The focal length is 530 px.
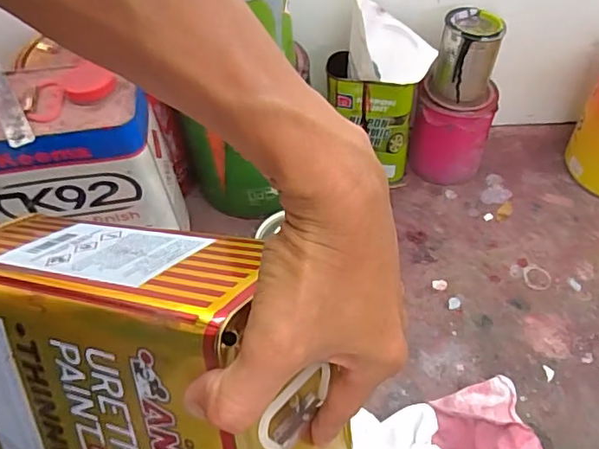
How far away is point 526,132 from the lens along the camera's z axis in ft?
2.747

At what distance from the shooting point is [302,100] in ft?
0.742

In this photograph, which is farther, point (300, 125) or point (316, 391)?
point (316, 391)

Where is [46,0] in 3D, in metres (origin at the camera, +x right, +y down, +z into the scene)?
(-0.092, -0.083, 0.207)

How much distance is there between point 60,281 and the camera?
1.028 ft

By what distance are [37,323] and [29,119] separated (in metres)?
0.282

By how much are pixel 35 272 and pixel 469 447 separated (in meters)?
0.408

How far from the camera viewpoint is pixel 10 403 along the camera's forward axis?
14.06 inches

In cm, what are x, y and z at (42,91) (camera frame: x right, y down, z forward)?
(-24.5, -13.1, 54.8)

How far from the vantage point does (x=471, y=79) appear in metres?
0.653

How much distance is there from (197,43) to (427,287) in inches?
20.59

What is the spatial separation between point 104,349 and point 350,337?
0.129 m

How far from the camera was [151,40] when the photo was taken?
207 mm

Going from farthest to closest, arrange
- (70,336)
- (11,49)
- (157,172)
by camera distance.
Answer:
1. (11,49)
2. (157,172)
3. (70,336)

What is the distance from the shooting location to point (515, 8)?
684 millimetres

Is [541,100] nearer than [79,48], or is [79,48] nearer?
[79,48]

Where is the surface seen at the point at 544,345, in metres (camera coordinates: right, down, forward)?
(0.291, 0.144, 0.603)

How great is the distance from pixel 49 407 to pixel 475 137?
1.884ft

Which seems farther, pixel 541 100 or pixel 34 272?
pixel 541 100

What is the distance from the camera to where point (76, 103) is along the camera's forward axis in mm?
534

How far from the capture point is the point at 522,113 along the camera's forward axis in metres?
0.817

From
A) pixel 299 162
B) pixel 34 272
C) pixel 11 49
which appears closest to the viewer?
pixel 299 162

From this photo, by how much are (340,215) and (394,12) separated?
0.553 metres
